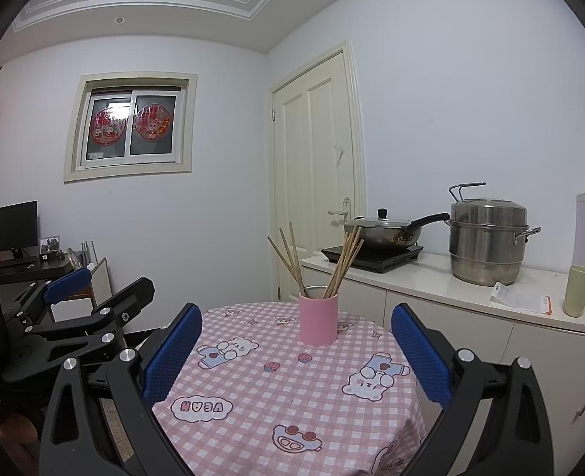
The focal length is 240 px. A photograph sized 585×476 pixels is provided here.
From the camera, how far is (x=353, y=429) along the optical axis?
0.754 ft

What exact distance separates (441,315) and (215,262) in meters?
1.652

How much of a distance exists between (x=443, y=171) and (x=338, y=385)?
945 mm

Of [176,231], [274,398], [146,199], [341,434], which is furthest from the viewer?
[176,231]

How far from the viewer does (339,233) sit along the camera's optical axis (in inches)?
56.09

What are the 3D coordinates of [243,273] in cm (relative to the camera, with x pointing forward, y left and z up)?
(196.8, 40.9, -29.6)

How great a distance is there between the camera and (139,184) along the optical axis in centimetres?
143.0

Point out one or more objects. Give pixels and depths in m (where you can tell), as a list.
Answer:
- green cup (578, 290)
- chopsticks (342, 263): 0.483 m

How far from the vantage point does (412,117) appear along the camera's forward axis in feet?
3.044

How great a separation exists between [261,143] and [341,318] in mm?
1755

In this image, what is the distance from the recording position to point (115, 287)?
1.361 metres

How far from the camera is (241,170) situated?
1.873 meters

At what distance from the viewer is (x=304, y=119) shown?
61.57 inches

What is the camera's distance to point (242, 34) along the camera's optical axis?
4.965 ft

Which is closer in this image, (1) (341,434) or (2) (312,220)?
(1) (341,434)

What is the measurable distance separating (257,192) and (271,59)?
1336 mm

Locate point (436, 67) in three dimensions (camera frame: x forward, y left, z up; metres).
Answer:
(0.749, -0.669, 0.797)

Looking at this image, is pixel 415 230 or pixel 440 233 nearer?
pixel 415 230
